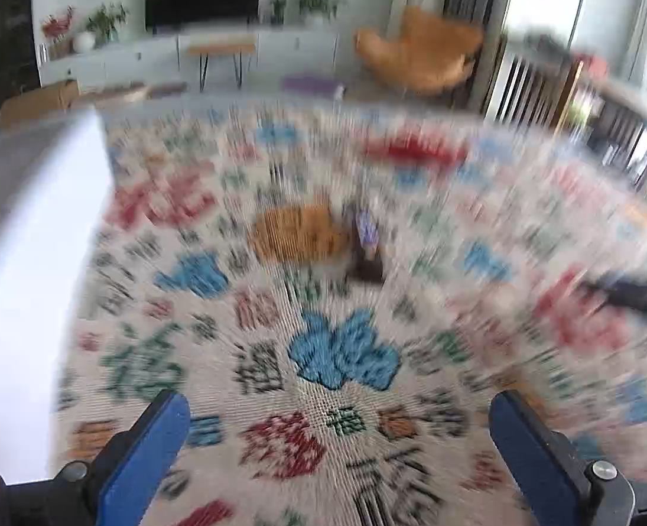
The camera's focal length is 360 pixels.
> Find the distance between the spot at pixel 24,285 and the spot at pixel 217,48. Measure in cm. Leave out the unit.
248.7
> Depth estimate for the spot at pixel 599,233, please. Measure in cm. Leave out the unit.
41.2
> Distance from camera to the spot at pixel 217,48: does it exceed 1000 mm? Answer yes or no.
Yes
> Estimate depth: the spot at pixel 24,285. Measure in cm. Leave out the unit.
17.8
